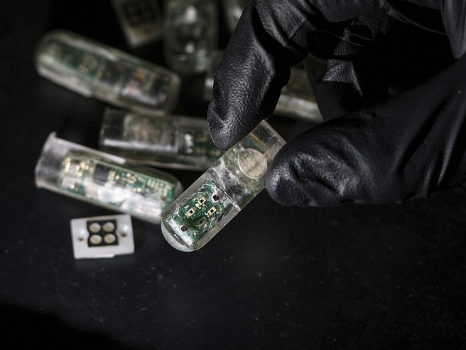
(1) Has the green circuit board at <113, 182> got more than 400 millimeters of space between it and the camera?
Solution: No.
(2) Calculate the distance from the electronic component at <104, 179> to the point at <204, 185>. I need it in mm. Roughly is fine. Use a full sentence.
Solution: The vector from the electronic component at <104, 179> to the point at <204, 185> has a length of 33 millimeters.
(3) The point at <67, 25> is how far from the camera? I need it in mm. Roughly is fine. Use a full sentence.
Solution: Along the camera's viewing axis, the point at <67, 25> is 254 millimeters out.
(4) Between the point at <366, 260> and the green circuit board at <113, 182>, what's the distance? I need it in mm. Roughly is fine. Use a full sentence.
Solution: The distance from the point at <366, 260> to the green circuit board at <113, 182> is 69 millimeters.
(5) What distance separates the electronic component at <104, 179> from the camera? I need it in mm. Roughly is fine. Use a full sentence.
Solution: The distance from the camera to the electronic component at <104, 179> is 228 millimeters.
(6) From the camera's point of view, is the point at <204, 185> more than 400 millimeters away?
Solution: No.
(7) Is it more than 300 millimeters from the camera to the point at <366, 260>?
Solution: No.
